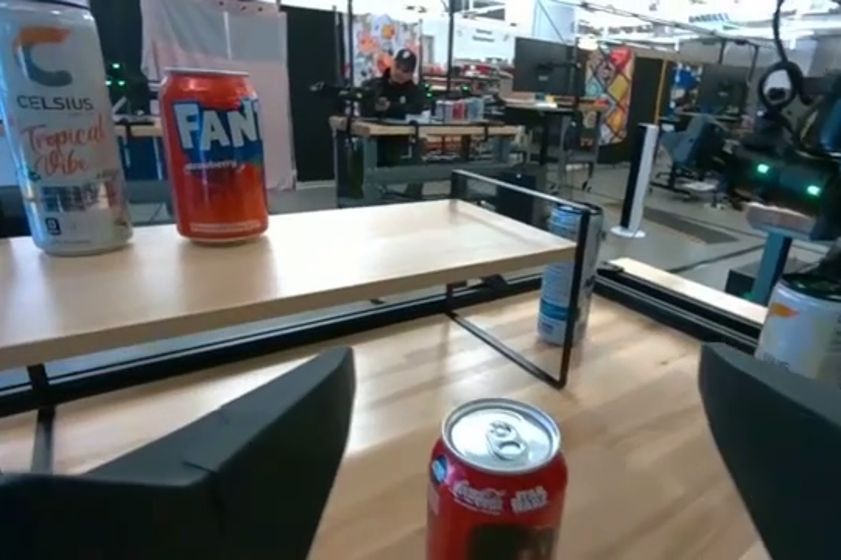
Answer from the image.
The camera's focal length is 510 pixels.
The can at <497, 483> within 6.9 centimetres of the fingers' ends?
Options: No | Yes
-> No
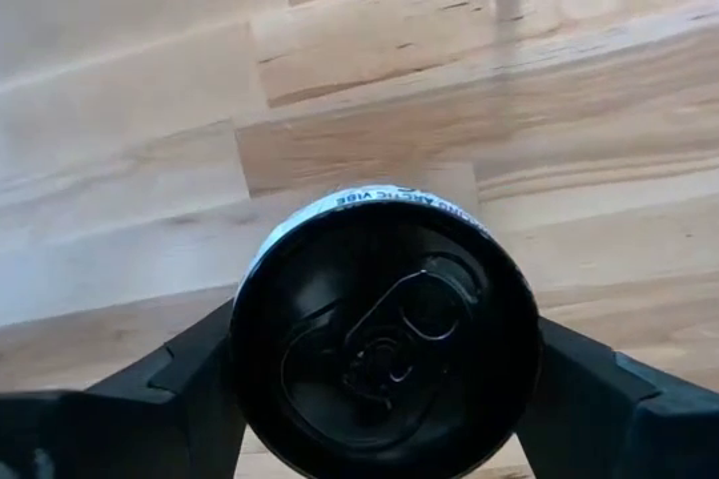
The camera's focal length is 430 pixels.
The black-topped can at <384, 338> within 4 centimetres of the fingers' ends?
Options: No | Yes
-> Yes
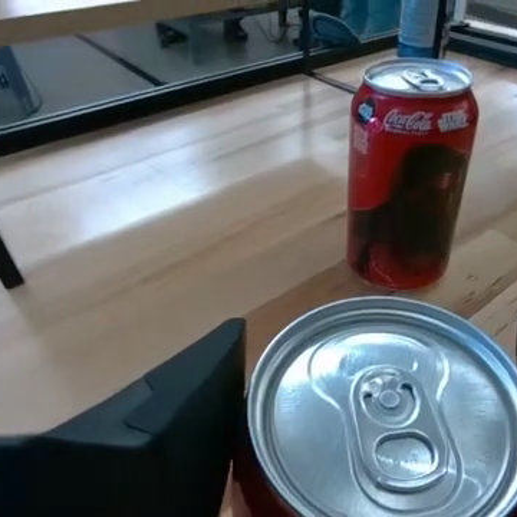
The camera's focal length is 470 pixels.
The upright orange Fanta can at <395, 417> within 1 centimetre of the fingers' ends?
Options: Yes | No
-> No
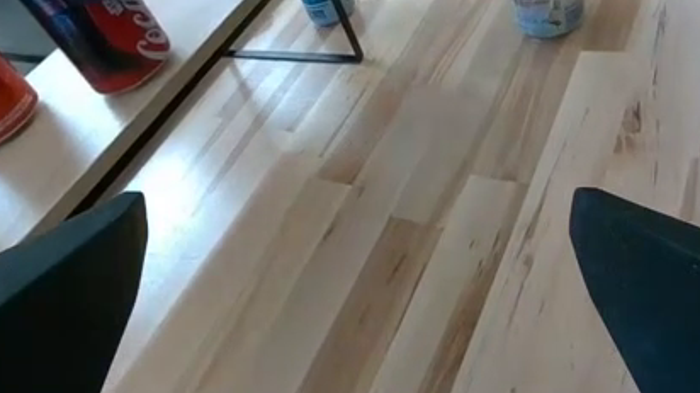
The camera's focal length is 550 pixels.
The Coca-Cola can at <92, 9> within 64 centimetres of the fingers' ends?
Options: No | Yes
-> Yes
